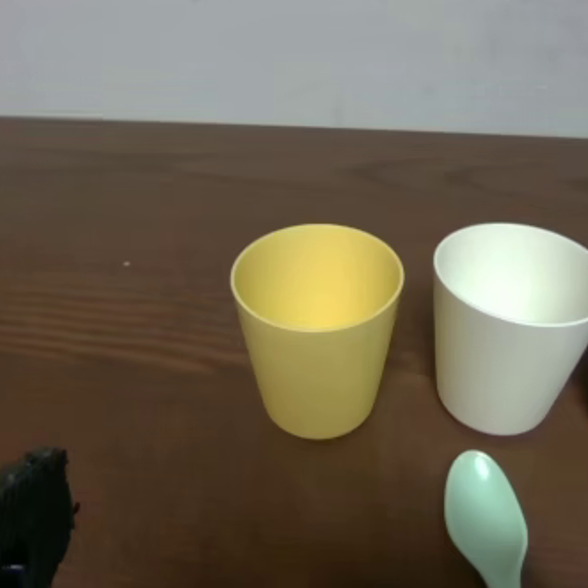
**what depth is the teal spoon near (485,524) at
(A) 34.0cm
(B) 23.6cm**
B

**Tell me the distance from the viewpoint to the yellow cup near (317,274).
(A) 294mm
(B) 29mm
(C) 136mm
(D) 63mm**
A

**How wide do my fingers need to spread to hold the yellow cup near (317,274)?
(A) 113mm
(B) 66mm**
B

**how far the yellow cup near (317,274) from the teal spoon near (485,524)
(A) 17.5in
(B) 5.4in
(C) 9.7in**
B

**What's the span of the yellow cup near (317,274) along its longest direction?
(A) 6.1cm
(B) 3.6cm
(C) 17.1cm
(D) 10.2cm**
D

